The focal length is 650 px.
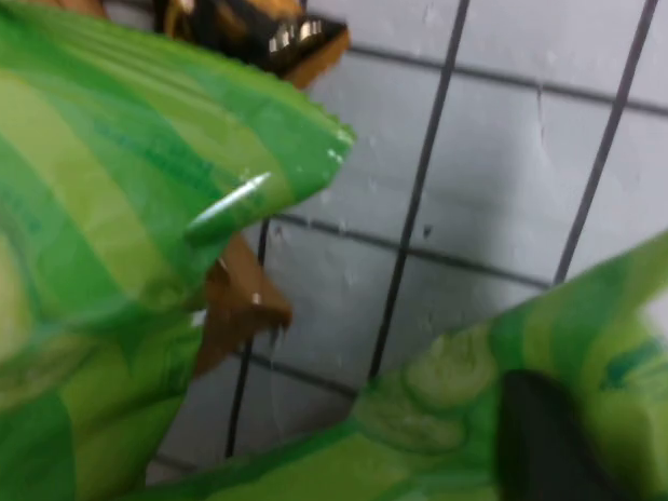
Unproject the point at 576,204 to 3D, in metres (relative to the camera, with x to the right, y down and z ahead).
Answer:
(0.058, -0.011, 0.157)

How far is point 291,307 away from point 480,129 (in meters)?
0.073

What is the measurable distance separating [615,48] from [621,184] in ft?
0.100

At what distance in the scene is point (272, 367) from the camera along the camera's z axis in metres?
0.197

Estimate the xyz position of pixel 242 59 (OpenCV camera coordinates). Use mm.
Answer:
(-21, -44, 150)

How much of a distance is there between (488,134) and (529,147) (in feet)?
0.033

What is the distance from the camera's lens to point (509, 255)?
0.165 m

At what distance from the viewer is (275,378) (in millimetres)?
197

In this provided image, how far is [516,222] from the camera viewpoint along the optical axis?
162 mm

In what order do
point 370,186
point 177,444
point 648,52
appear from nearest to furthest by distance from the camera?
point 648,52 < point 370,186 < point 177,444

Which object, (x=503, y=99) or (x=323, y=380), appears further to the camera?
(x=323, y=380)

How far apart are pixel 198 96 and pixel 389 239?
8.3cm

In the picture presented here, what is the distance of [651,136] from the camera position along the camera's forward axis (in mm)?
148

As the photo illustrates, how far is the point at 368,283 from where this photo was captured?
17.9cm

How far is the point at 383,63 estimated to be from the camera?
0.163 metres

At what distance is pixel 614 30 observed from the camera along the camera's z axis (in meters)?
0.145

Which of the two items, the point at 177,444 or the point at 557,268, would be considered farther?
the point at 177,444

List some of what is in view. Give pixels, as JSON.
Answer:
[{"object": "green film", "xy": [444, 400]}]
